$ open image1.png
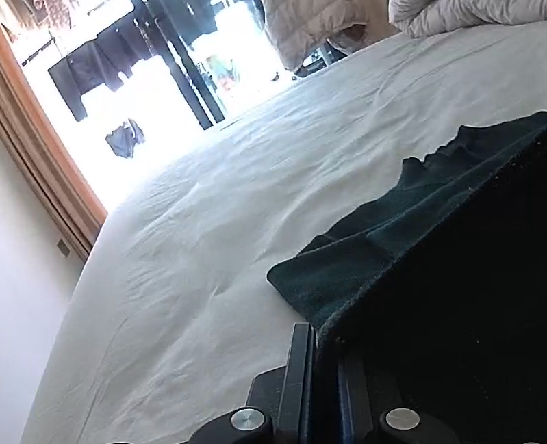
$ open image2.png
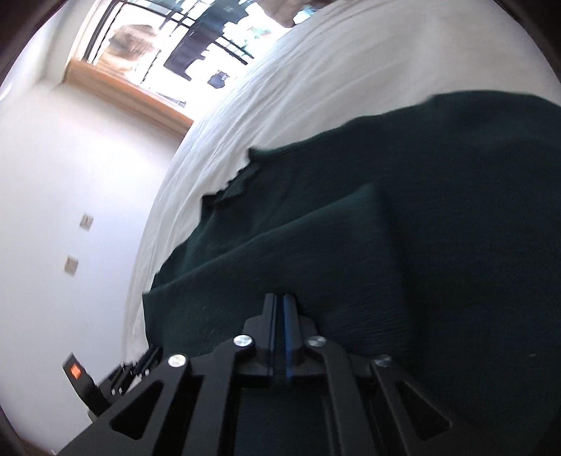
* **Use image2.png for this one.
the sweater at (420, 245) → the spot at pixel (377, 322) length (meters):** 0.04
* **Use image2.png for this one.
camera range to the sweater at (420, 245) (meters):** 0.09
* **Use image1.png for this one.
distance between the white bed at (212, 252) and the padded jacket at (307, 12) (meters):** 1.80
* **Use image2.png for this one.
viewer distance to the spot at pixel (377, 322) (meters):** 0.09
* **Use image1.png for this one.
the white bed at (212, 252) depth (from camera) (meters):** 0.61
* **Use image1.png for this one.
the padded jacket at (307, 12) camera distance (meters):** 2.00
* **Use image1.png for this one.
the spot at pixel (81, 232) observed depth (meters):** 2.27
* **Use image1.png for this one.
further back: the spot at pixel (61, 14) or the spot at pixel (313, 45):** spot at pixel (61, 14)
